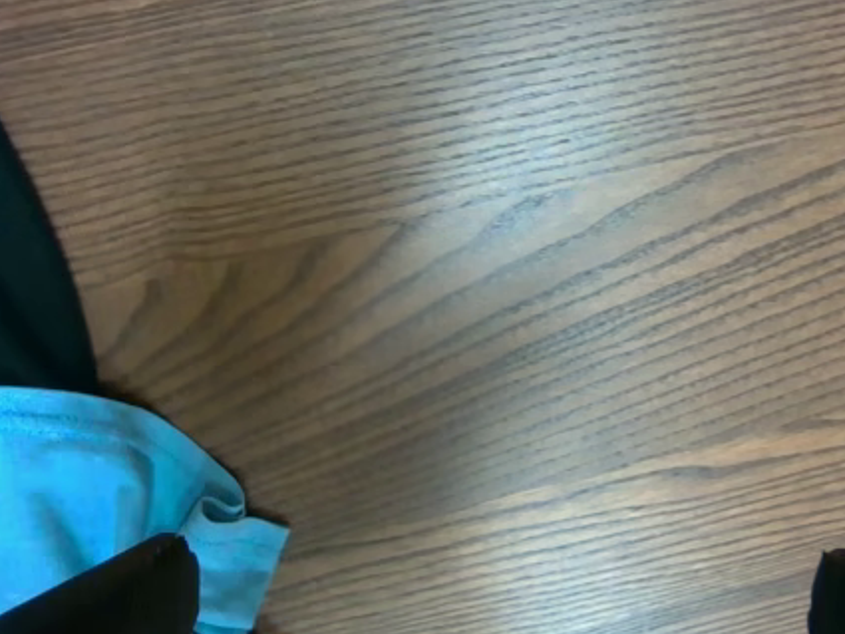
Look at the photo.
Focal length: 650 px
### How far must I translate sideways so my jaws align with the blue garment at pixel column 32, row 477, in centimetres?
left: 16.2 cm

### hmm, the black garment at pixel column 0, row 293... left of my hand or right?
left

### Advance the TCP 7 cm along its approach direction: would it remain short of the blue garment at pixel column 32, row 477? True or false?
true

### Along the tool's pointing axis, how far past the tip is the black garment at pixel column 0, row 293, in centimetres?
13.3 cm

